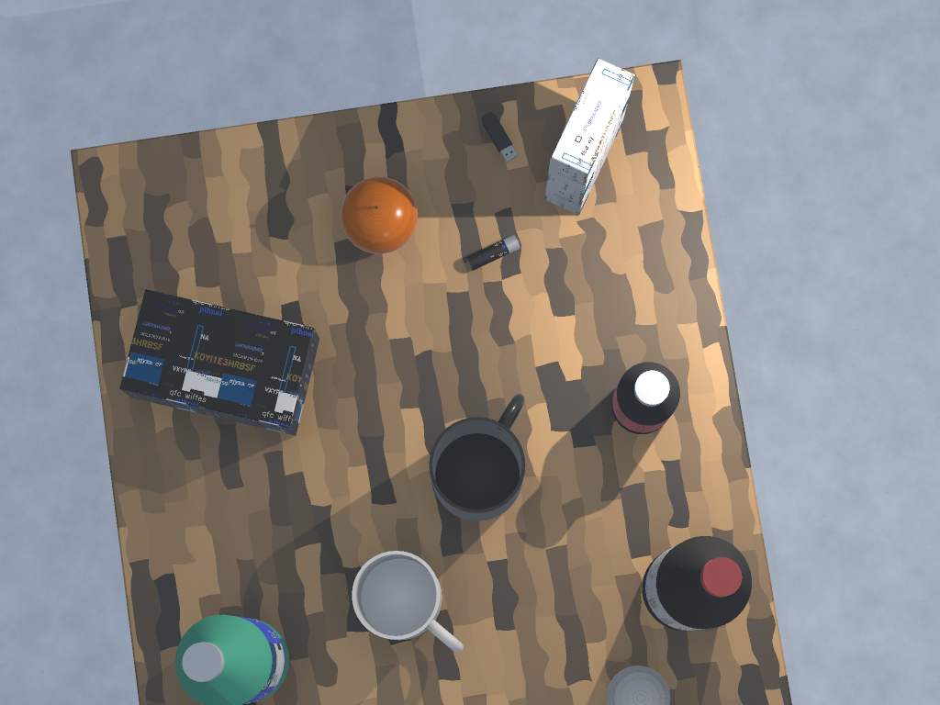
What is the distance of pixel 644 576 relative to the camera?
5.941 ft

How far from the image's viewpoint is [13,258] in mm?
2832

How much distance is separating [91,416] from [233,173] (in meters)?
0.997

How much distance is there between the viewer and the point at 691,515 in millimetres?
1835

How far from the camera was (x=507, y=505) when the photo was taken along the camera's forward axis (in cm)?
176.6

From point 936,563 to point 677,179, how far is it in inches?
42.76

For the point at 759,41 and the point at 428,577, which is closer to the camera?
the point at 428,577

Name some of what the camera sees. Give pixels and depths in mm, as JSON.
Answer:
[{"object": "battery", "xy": [493, 252], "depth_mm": 1859}]

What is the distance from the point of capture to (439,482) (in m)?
1.837

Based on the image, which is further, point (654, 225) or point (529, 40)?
point (529, 40)

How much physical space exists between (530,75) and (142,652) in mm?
1303

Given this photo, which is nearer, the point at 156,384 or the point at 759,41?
the point at 156,384

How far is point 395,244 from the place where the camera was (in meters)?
1.830

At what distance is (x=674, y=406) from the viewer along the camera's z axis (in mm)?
1761

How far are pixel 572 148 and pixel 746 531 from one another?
15.61 inches

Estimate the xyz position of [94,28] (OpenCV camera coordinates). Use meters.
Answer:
(-0.544, -0.468, 2.882)

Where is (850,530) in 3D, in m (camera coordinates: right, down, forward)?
(0.529, 0.247, 2.767)

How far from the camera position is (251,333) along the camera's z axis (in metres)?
1.796
